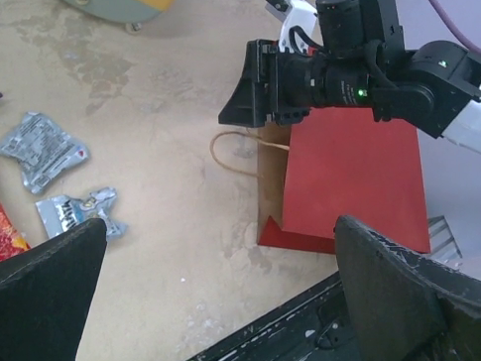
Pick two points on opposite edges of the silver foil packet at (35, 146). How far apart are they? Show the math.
True size ~ 8.1 cm
Endpoints: (16, 127), (61, 171)
Apparent size = sqrt((61 - 16)**2 + (171 - 127)**2) = 63 px
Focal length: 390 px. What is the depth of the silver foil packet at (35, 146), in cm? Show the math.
Depth = focal length * true size / apparent size = 390 * 8.1 / 63 = 50.1 cm
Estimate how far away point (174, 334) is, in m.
0.509
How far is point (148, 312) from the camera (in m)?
0.502
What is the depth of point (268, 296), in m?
0.588
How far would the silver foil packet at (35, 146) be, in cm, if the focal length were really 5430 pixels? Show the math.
Depth = focal length * true size / apparent size = 5430 * 8.1 / 63 = 698.1 cm
